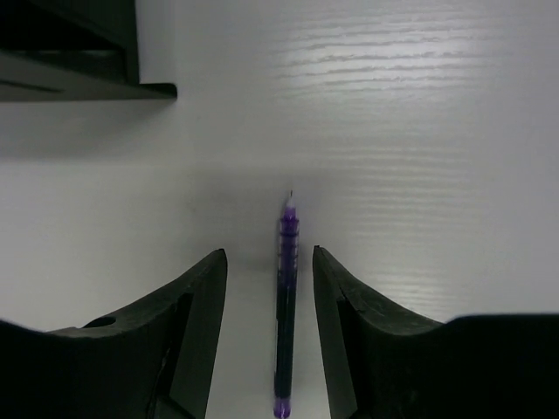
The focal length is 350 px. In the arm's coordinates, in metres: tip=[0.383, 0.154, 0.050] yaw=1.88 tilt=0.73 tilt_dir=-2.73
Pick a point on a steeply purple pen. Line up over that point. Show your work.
Steeply purple pen: pixel (288, 223)
Spot straight below the gripper: (275, 243)
Gap right in the picture: about 0.007 m
Gap up in the picture: about 0.010 m
Picture right, in the arm's axes = (cos(yaw), sin(yaw)) = (cos(1.88), sin(1.88)) = (-0.304, 0.953)
Picture up, in the arm's axes = (-sin(yaw), cos(yaw)) = (-0.953, -0.304)
Move = gap right * picture right + gap up * picture up = 0.007 * (-0.304, 0.953) + 0.010 * (-0.953, -0.304) = (-0.012, 0.004) m
Goal = tip + move = (0.383, 0.154) + (-0.012, 0.004) = (0.371, 0.158) m
Distance to move = sqrt((-0.012)^2 + 0.004^2) = 0.013 m
Lined up before the move (within 0.02 m)? 0.013 < 0.02, so yes
